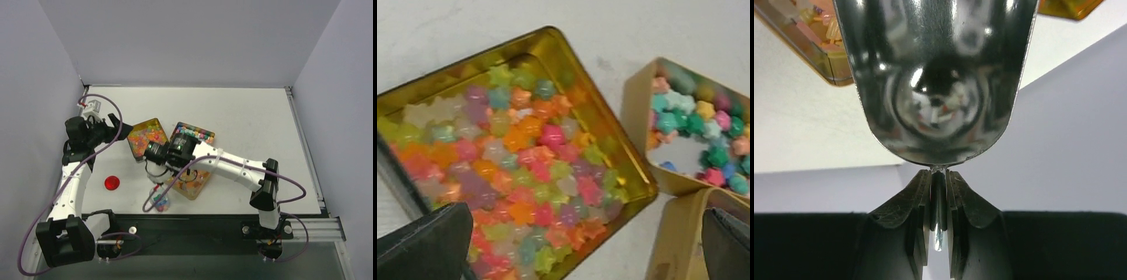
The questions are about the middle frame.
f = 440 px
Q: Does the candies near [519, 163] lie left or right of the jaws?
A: left
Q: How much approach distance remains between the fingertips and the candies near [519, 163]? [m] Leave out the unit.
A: 0.15
